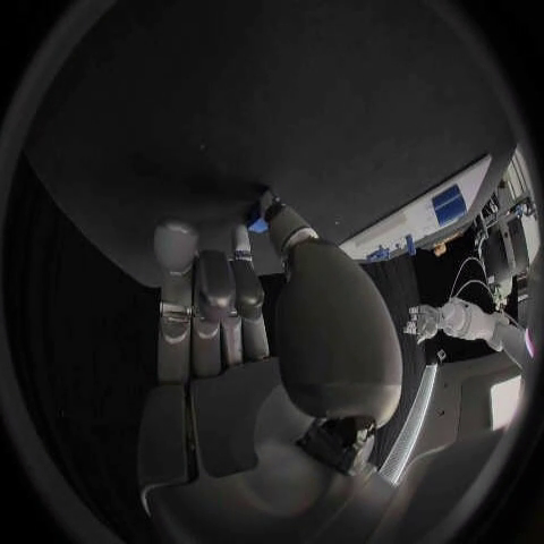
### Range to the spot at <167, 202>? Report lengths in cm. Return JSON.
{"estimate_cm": 9.7}

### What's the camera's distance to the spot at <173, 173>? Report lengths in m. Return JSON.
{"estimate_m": 0.079}

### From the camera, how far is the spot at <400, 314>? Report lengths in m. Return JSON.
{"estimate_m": 1.349}

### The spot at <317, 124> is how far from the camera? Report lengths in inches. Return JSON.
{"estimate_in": 2.8}

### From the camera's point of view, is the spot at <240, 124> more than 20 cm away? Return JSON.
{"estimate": false}

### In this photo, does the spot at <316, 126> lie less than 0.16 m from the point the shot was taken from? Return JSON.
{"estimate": true}

